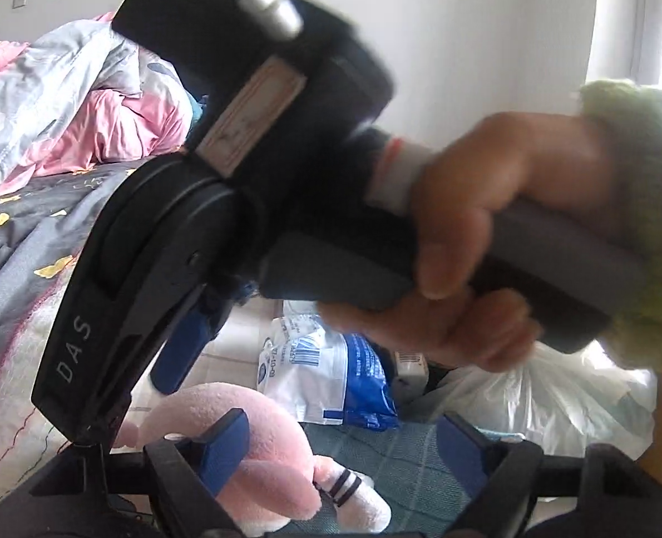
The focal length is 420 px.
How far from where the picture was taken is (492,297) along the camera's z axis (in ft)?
0.370

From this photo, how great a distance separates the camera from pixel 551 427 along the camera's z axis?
21.1 cm

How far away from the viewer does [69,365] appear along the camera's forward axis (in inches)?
3.72

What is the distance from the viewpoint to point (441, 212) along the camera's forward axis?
10.4 centimetres

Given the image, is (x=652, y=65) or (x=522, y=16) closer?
(x=652, y=65)

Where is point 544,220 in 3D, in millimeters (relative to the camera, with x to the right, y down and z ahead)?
(61, -15, 107)

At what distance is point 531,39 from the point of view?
1800mm

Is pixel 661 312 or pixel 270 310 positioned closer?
pixel 661 312

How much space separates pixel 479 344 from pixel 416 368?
0.537ft

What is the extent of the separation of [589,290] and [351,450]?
0.189 m

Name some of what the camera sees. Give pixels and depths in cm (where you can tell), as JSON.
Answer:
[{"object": "blue-and-white plastic packet", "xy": [334, 370], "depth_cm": 24.0}, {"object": "teal checked cloth", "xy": [411, 465], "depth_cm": 22.0}, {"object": "pink plush toy", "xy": [261, 459]}, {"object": "white plastic bag", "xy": [552, 398], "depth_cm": 22.3}]

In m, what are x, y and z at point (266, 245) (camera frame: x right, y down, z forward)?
(-0.019, -0.007, 0.123)

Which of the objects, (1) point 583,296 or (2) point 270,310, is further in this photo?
(2) point 270,310

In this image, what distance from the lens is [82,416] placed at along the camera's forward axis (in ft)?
0.324

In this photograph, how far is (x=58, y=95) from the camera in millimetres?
657

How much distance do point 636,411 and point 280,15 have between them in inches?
12.32

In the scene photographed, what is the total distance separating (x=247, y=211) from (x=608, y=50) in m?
2.046

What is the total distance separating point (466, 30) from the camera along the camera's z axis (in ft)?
6.100
